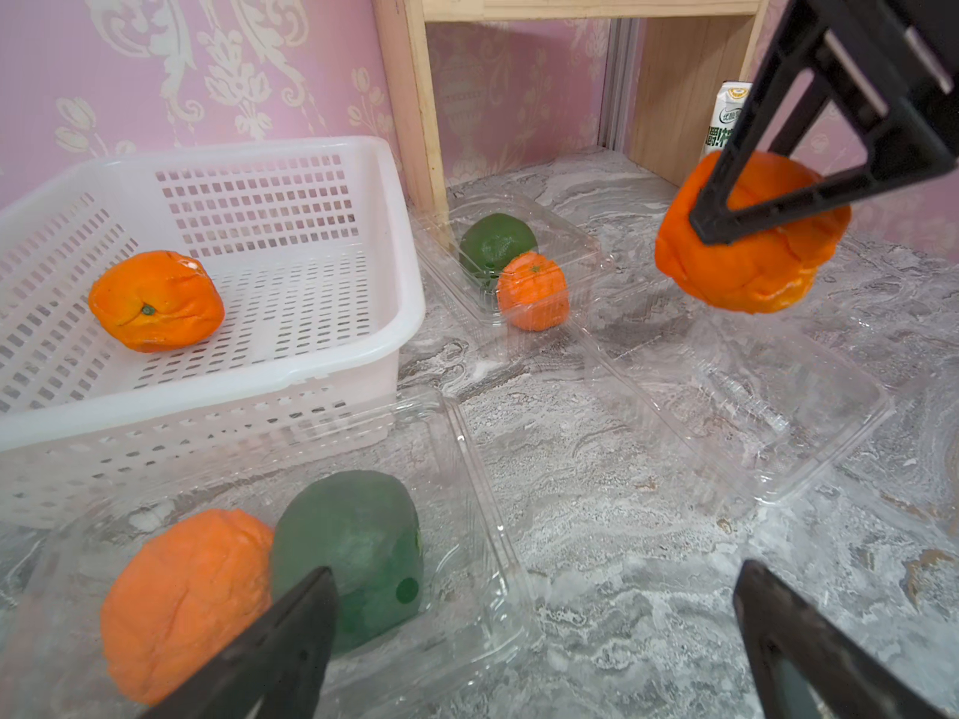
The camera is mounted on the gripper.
> Is nudging the held orange at x=753, y=268 to the right in the camera frame the way to close the gap between it and the gripper?
no
> If the photo were rotated 360 degrees, which side would the empty tray at x=777, y=399 end up on, left or right?
right
> If this photo were mirrored horizontally, on which side of the gripper would the held orange at x=753, y=268 appear, right or left?
left
